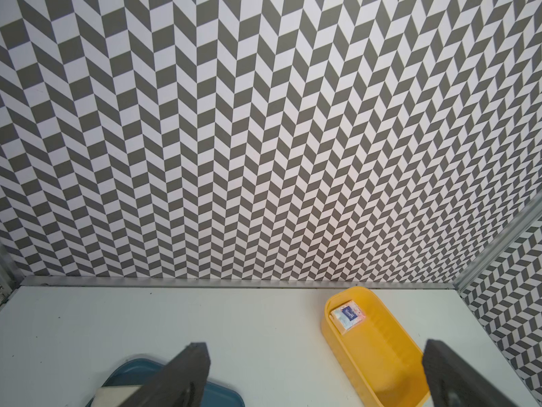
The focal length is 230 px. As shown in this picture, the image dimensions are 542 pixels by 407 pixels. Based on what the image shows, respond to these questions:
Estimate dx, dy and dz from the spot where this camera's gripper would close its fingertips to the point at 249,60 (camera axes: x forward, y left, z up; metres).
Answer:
(0.219, 0.037, 0.230)

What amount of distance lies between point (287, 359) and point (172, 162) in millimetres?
413

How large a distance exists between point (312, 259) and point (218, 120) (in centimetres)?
37.3

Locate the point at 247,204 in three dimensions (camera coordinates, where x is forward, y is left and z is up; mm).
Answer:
(447, 42, -4)

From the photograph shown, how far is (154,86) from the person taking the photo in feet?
1.067

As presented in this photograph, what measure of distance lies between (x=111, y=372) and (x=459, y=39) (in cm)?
73.5

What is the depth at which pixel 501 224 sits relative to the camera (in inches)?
22.78

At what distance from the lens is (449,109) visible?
37.0 cm

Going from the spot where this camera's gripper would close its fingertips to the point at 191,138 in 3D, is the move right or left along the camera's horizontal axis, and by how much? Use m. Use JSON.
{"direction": "left", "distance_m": 0.131}

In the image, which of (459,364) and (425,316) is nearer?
(459,364)

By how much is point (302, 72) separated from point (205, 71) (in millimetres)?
131

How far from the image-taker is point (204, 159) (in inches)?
15.31

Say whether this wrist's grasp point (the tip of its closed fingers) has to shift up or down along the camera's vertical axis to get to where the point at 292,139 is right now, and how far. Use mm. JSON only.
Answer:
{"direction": "up", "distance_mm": 152}

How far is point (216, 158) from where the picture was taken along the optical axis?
15.34 inches

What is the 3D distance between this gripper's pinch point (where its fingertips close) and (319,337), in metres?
0.478

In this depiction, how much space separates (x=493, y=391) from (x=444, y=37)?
419 mm

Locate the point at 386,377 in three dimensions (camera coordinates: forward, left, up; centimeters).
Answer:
(45.2, -24.9, -35.4)

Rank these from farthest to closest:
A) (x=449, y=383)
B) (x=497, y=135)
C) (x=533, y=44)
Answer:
(x=497, y=135), (x=533, y=44), (x=449, y=383)

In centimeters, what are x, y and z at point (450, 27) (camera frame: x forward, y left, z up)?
(29.9, -25.3, 23.3)

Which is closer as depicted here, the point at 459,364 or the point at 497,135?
the point at 459,364

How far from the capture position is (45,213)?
1.389ft

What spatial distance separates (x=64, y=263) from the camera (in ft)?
1.595

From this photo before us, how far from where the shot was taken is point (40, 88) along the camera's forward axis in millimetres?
321

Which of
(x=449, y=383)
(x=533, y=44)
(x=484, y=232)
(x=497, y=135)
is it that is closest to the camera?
(x=449, y=383)

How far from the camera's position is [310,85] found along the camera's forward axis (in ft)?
1.093

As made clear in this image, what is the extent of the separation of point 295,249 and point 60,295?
1.543 feet
